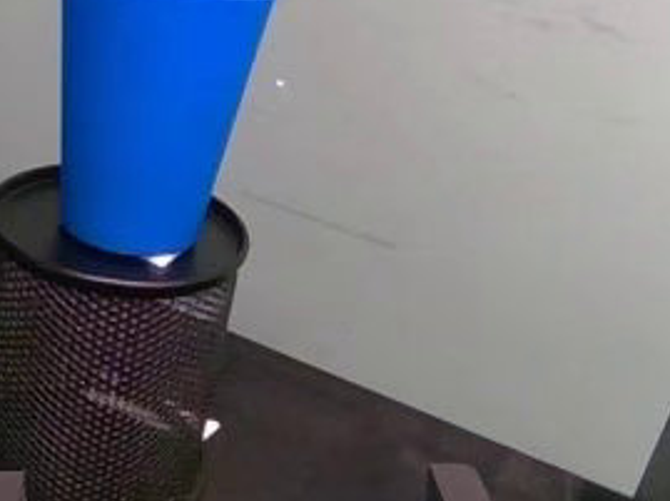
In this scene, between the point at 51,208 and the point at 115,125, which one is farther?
the point at 51,208

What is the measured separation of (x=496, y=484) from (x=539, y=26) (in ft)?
1.076

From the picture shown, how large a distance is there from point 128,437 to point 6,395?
0.132 ft

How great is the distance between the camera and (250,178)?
732mm

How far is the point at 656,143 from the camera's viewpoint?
62.6cm

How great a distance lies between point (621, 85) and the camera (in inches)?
24.45

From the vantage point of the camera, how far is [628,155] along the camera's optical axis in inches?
24.95

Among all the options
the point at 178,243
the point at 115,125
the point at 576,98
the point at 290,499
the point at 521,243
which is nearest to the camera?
the point at 115,125

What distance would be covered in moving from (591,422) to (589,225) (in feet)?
0.453

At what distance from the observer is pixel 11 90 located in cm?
78.7

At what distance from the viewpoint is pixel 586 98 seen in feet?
2.069

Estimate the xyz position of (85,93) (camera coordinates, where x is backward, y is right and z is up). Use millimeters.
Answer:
(-267, -70, 44)

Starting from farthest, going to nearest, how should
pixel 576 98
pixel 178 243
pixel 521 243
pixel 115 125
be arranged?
pixel 521 243 > pixel 576 98 > pixel 178 243 > pixel 115 125

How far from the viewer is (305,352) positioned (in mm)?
764

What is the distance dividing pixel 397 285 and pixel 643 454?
0.627ft

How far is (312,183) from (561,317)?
18.9 centimetres

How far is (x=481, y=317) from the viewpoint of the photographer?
2.306 feet

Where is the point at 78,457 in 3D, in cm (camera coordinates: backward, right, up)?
(-29.6, -7.8, -6.4)

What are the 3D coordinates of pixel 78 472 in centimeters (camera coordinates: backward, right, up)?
(-29.9, -7.9, -6.9)

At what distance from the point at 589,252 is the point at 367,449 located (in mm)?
312

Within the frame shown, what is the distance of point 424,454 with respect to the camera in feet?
1.326
